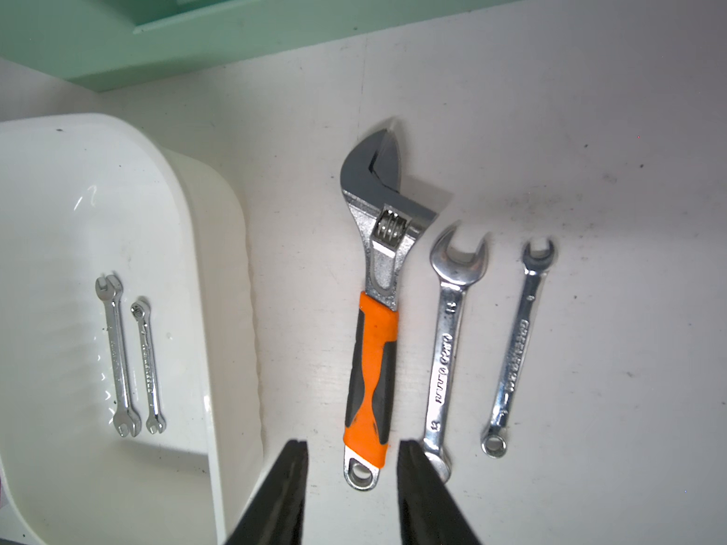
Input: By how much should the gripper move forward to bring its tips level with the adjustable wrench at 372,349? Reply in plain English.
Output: Around 0.081 m to go.
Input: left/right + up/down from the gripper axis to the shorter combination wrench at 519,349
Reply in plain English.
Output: Aligning the claw with the shorter combination wrench at 519,349 in gripper coordinates takes 0.095 m to the right and 0.021 m down.
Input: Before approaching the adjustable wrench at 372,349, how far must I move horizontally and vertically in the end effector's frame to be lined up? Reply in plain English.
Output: The in-plane displacement from the gripper axis to the adjustable wrench at 372,349 amounts to 0.015 m to the right and 0.026 m down.
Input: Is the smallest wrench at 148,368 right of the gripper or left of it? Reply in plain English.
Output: My answer: left.
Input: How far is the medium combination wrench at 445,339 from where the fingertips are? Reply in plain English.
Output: The medium combination wrench at 445,339 is 0.103 m away.
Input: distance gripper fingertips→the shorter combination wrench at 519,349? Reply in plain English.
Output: About 0.124 m from the shorter combination wrench at 519,349.
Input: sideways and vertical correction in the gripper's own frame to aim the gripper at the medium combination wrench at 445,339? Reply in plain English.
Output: Aligning the claw with the medium combination wrench at 445,339 in the tool frame takes 0.057 m to the right and 0.021 m down.
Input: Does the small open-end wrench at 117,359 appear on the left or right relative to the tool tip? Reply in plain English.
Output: Should be left.
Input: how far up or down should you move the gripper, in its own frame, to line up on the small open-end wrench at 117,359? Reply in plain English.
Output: In the gripper's frame, the vertical correction needed to align with the small open-end wrench at 117,359 is 0.071 m down.
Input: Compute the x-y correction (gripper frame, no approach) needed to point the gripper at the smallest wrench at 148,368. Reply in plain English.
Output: The alignment correction needed for the smallest wrench at 148,368 in the end effector's frame is 0.147 m to the left and 0.072 m down.
